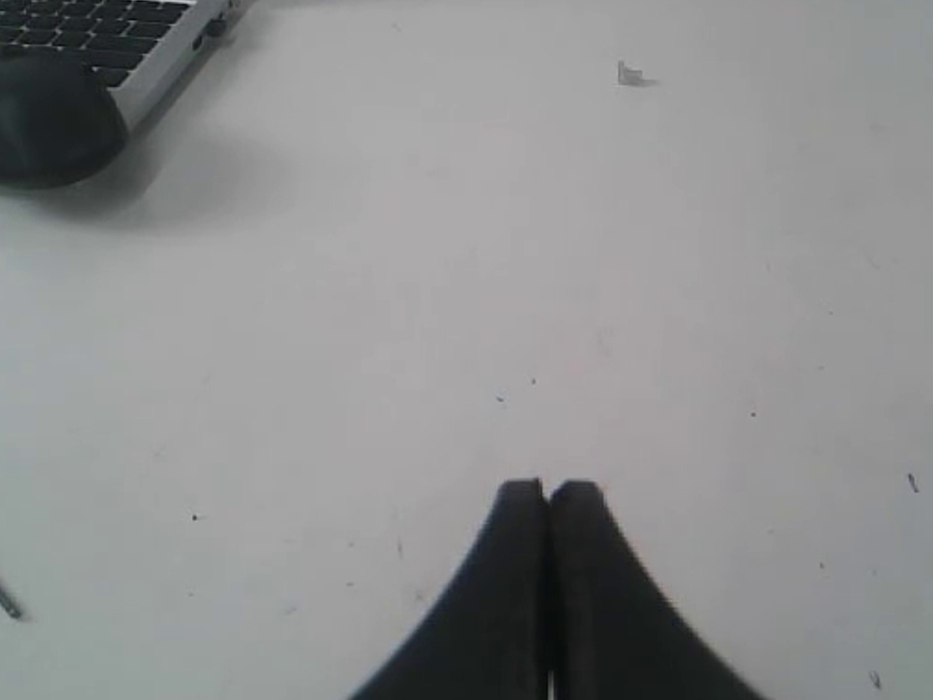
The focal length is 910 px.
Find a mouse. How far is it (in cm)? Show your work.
Pixel: (30, 117)
Edges: (32, 54), (44, 187)
Size in the image = √((44 − 32)² + (187 − 54)²) = 134 px
Physical size ≈ 5.6 cm
Distance = focal length × physical size ÷ size in the image = 910 × 5.6 ÷ 134 = 38.0 cm
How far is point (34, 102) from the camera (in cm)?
36.7
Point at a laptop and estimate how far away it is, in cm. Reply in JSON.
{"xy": [78, 12], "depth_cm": 49.4}
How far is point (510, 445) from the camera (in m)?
0.30
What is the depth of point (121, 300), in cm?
34.7
